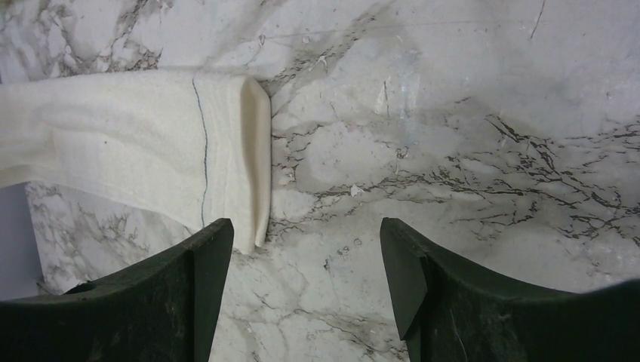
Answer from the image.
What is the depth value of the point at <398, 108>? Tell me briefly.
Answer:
0.198 meters, roughly.
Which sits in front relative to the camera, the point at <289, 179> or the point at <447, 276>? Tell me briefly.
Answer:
The point at <447, 276>, by the look of it.
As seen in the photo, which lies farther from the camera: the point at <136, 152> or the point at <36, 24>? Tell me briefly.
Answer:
That's the point at <36, 24>.
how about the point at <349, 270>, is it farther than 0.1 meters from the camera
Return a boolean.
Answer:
True
